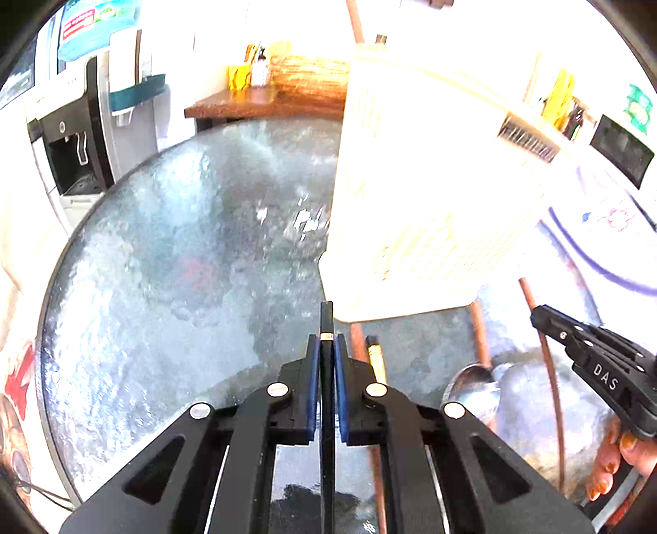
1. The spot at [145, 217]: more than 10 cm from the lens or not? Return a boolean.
True
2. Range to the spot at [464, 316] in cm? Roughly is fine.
19 cm
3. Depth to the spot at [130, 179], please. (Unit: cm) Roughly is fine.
26 cm
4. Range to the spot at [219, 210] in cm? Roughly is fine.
23 cm
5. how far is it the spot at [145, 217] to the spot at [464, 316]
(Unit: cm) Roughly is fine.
33 cm
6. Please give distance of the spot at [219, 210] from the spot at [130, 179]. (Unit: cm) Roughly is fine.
19 cm
